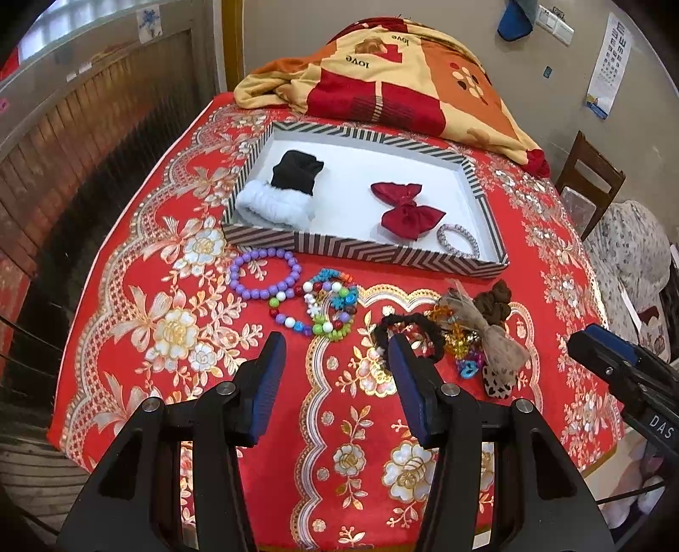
Give the depth of the white scrunchie at pixel column 272, row 206 relative to the camera. -> 25.8cm
depth of the red bow at pixel column 410, row 210 -> 29.8cm
Let me check the distance from the white scrunchie at pixel column 272, row 206 to the surface at column 513, row 362. -> 28.9cm
Estimate how far from the lens the striped tray at pixel column 365, row 251 is. -> 26.1cm
